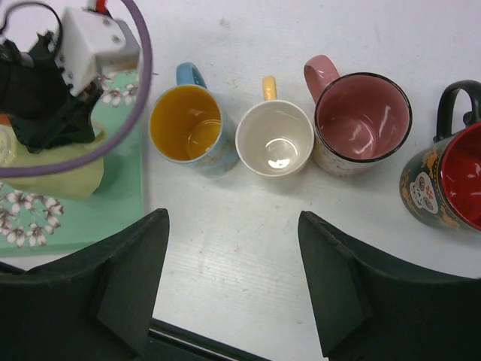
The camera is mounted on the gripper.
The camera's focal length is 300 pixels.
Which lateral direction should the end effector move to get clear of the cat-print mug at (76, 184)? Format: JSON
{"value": "right"}
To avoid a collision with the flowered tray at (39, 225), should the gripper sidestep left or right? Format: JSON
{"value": "right"}
